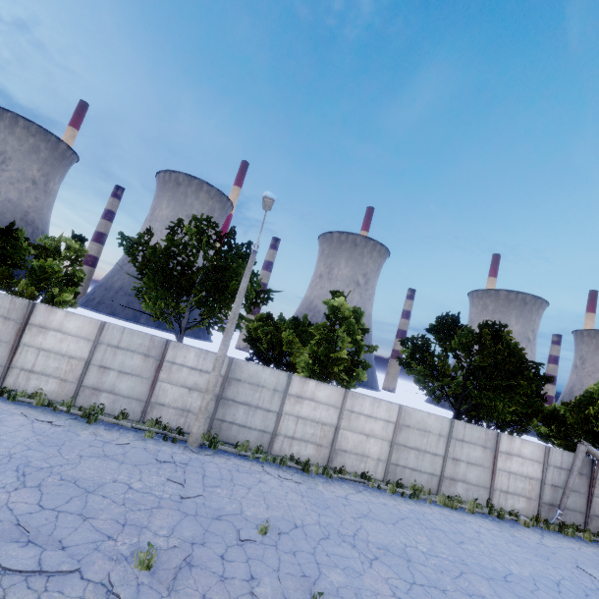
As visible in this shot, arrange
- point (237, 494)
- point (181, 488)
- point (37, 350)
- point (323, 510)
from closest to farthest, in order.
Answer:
point (181, 488) < point (237, 494) < point (323, 510) < point (37, 350)

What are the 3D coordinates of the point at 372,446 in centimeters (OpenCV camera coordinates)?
(354, 717, 1527)

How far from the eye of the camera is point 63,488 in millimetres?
7731

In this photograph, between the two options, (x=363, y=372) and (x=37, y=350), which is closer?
(x=37, y=350)

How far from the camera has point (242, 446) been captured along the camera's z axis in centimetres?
1339

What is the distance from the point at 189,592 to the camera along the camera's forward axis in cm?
586

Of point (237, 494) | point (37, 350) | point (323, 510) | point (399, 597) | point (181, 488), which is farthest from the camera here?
point (37, 350)

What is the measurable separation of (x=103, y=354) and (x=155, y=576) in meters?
10.0

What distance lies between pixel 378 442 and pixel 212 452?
25.9 ft

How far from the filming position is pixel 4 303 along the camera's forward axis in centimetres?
1300

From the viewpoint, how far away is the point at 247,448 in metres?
13.6

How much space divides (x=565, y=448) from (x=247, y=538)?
25887mm

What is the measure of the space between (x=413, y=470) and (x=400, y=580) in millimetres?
8092

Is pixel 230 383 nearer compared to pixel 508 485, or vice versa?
pixel 230 383

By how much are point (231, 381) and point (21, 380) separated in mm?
8620

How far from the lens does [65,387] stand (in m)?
13.2

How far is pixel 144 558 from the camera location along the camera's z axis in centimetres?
607

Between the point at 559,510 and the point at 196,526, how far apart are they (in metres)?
18.6

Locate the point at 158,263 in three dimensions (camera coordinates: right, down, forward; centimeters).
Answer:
(-655, -162, 1450)

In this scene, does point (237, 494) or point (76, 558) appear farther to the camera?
point (237, 494)

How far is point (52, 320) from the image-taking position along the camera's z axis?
13.4 metres

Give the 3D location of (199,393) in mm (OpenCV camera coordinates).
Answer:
(-4509, 4281, 14111)

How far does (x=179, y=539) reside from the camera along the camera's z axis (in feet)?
23.5
